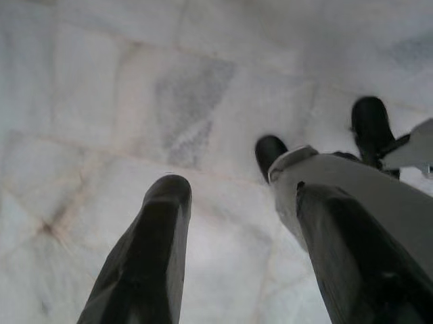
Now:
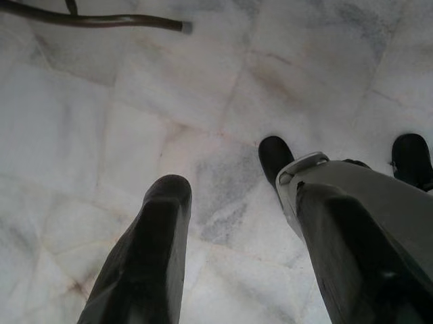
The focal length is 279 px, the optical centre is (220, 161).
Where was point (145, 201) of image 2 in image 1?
on the gripper
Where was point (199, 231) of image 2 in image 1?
[165, 155]
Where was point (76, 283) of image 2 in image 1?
[45, 224]
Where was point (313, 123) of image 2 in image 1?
[274, 27]
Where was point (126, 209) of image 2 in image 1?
[86, 141]
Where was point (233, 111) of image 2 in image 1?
[189, 22]
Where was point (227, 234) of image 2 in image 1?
[195, 157]
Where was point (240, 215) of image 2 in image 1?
[206, 135]
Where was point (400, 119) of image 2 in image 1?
[365, 15]
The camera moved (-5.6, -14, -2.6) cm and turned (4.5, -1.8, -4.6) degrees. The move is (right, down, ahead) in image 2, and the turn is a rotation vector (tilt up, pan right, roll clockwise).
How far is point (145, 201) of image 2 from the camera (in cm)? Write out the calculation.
In image 1: it moves with the camera, so can't triangulate
Depth by eye: about 7.9 cm
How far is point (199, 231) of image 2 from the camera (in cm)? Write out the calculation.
In image 1: (165, 155)
Lens distortion: small
Without the rotation = (165, 155) rotated by (-4.5, 1.8, 4.6) degrees = (174, 173)
Disparity in y = 173 - 231 = -58 px
Pixels from centre = 173 - 161 = 12 px
Depth = (focal length * move down - pixels from centre * move ahead) / disparity = (279 * (-14) - 12 * (-2.6)) / (-58) = (-3906 - (-31.2)) / (-58) = -3874.8 / (-58) = 66.8 cm
